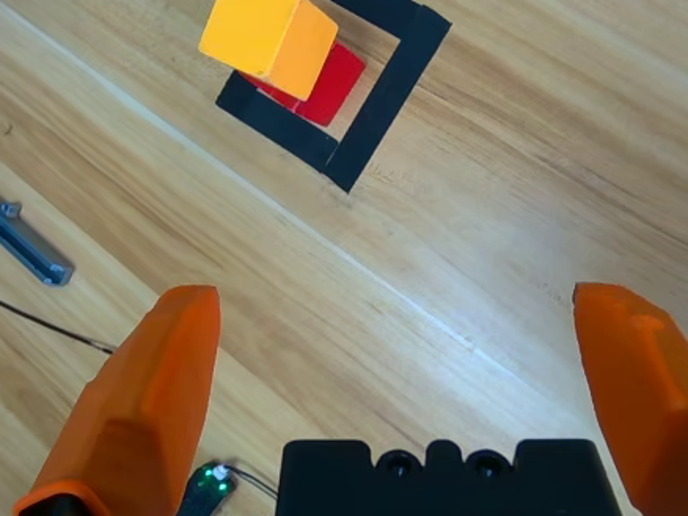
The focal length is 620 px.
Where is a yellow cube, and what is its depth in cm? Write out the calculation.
Location: (267, 22)
Edges: (212, 6), (326, 59)
Size in pixels = sqrt((326 - 212)^2 + (59 - 6)^2) = 126 px
Actual size ≈ 5.5 cm
Distance from the camera = focal length * actual size / size in pixels = 620 * 5.5 / 126 = 27.1 cm
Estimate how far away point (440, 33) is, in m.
0.315
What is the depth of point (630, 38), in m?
0.285
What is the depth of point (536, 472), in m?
0.078
